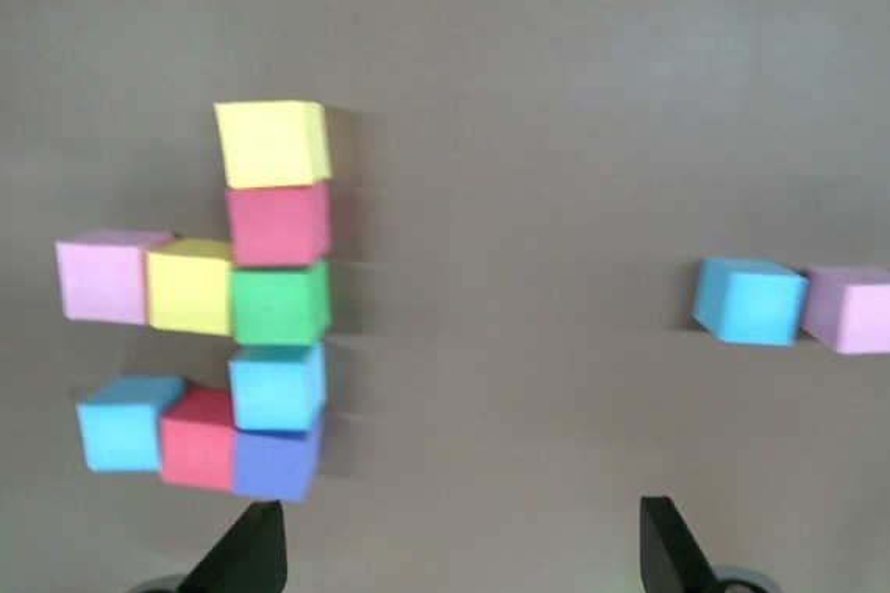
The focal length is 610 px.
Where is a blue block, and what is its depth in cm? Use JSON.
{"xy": [750, 301], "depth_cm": 49.5}
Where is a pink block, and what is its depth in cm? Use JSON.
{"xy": [862, 311], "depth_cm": 50.0}
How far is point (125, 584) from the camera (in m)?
0.626
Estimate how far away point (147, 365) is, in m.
0.553
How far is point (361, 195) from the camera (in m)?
0.517
